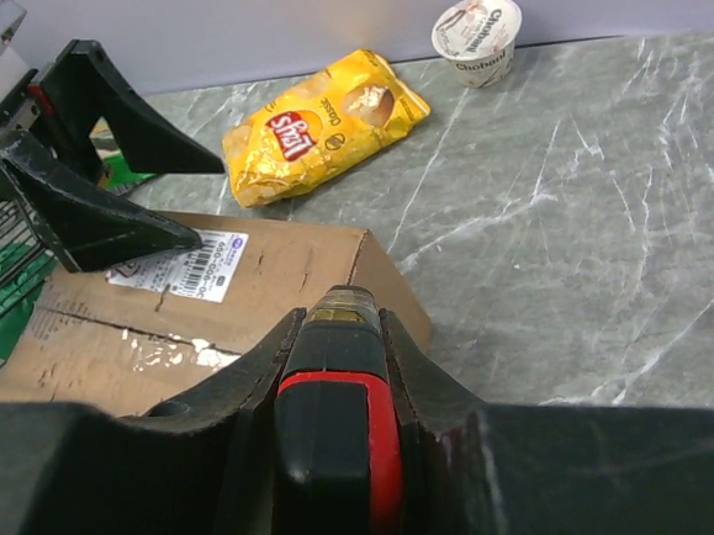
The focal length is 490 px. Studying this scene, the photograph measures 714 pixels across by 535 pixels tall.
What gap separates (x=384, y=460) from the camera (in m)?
0.071

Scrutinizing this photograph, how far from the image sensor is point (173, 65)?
72.8 centimetres

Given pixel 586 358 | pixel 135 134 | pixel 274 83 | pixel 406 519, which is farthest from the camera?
pixel 274 83

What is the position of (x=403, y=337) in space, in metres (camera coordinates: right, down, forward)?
(0.012, 0.017, 0.121)

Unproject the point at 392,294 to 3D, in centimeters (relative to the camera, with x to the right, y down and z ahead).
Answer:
(2.5, 1.8, 33.8)

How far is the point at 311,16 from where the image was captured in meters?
0.594

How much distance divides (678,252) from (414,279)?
0.227m

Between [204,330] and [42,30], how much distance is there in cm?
67.1

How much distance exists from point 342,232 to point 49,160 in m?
0.171

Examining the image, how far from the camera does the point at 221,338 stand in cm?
29.6

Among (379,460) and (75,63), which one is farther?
(75,63)

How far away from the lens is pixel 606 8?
49.0 centimetres

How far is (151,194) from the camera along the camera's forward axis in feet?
2.237

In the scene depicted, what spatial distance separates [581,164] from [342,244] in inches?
11.65

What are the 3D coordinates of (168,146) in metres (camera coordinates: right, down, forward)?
(-0.143, -0.092, 0.367)

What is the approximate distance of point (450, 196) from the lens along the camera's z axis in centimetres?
50.2

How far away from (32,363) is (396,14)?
50.9 cm

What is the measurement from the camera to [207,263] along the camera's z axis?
0.326 m

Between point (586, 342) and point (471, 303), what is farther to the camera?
point (471, 303)

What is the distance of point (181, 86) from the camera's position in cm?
77.2

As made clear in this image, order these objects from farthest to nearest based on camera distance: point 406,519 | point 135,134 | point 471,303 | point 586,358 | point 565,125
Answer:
point 565,125, point 471,303, point 586,358, point 135,134, point 406,519

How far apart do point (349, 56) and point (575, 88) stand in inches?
10.85

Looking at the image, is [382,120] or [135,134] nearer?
[135,134]
